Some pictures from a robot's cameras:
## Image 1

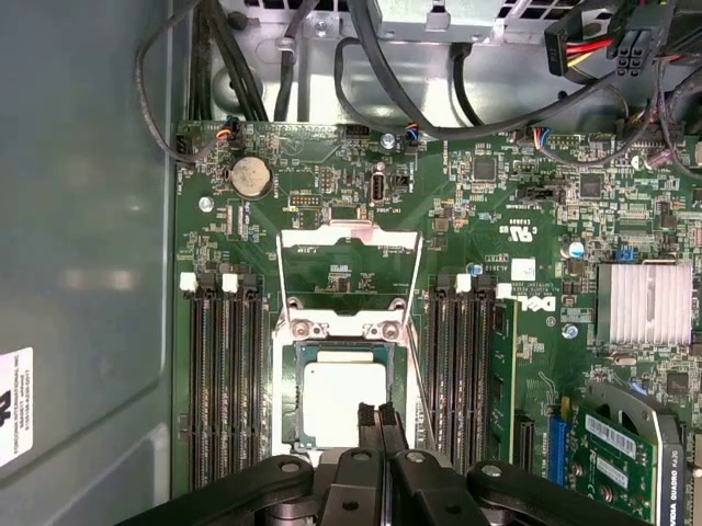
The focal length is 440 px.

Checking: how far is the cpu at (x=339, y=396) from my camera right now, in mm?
226 mm

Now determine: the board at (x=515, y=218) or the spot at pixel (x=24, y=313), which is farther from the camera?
the board at (x=515, y=218)

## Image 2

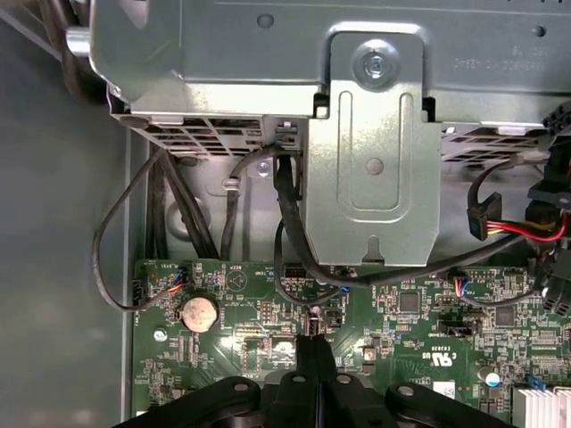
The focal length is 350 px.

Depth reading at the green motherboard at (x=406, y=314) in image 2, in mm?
213 mm

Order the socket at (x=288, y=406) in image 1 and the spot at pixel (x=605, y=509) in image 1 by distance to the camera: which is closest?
the spot at pixel (x=605, y=509) in image 1

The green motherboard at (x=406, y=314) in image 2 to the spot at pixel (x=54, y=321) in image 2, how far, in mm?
182 mm

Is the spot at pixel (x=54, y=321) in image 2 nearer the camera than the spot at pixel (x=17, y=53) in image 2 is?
no

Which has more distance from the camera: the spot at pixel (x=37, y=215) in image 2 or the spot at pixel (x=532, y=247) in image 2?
the spot at pixel (x=532, y=247) in image 2

